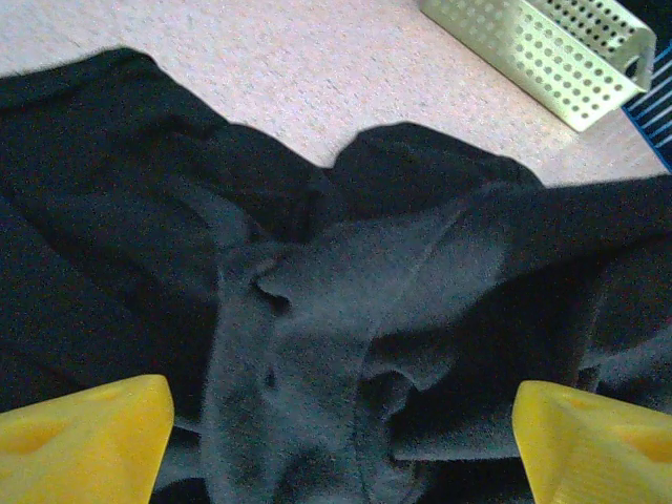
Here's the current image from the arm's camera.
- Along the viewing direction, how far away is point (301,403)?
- It's roughly 0.133 metres from the lens.
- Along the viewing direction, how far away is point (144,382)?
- It's roughly 0.085 metres from the lens.
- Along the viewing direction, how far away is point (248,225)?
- It's roughly 0.246 metres from the lens.
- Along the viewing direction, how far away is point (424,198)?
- It's roughly 0.310 metres from the lens.
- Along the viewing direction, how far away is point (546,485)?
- It's roughly 0.080 metres from the lens.
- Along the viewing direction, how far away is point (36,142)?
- It's roughly 0.258 metres from the lens.
